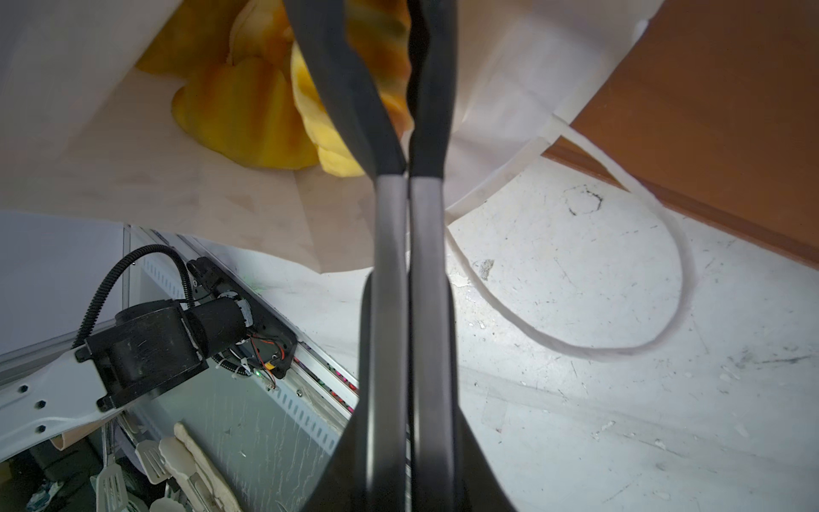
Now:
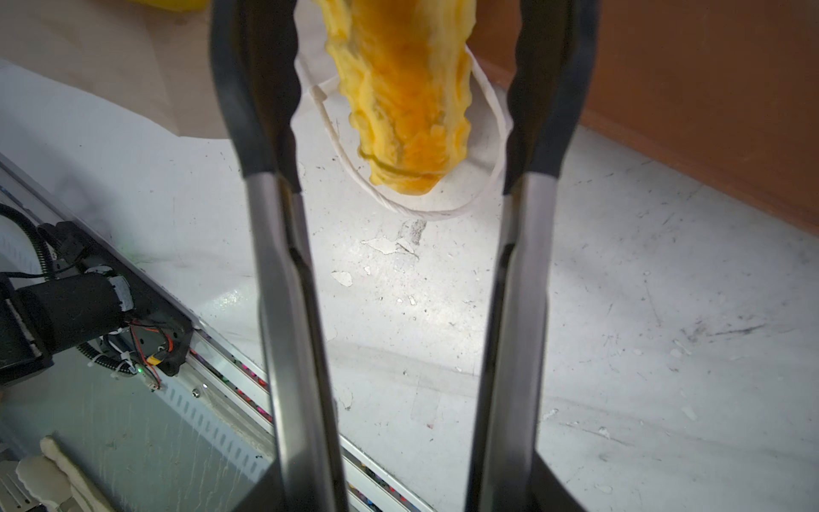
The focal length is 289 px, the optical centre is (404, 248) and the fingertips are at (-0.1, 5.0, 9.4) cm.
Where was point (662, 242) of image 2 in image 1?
[706, 282]
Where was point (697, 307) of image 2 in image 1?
[742, 338]
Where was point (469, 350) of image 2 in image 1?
[532, 368]
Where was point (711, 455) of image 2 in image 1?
[765, 470]
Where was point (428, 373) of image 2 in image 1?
[496, 385]
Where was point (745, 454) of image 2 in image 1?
[798, 471]
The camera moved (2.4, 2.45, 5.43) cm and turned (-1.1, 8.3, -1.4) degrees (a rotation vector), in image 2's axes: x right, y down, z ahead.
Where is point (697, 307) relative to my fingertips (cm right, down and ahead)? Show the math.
Same point in image 1: (742, 338)
Lens distortion: small
Without the rotation = (742, 338) rotated by (1.1, -8.3, 1.4) degrees = (654, 327)
Disparity in x = 654 - 697 = -43 px
Pixels from centre = 654 - 404 = 250 px
Depth = (focal length · move right - pixels from centre · move ahead) / disparity = (289 · 2.4 - 250 · 5.43) / (-43) = (693.6 - 1357.5) / (-43) = -663.9 / (-43) = 15.4 cm
Right of the camera ≈ 15.7 cm
Down from the camera ≈ 3.0 cm
From the fingertips = (right, down, depth) - fingertips = (15.7, 3.0, 15.4) - (-0.1, 5.0, 9.4) = (15.8, -2.0, 6.0) cm
Would the fingertips close on that exact spot? no
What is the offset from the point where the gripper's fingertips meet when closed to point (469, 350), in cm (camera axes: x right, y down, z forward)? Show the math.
Same point in image 1: (532, 368)
Lens distortion: small, but non-square pixels can throw off triangulation
Depth by eye ≈ 20.3 cm
Right of the camera ≈ 4.6 cm
Down from the camera ≈ 6.8 cm
From the fingertips = (right, down, depth) - fingertips = (4.6, 6.8, 20.3) - (-0.1, 5.0, 9.4) = (4.7, 1.8, 10.9) cm
Would the fingertips close on that exact spot? no
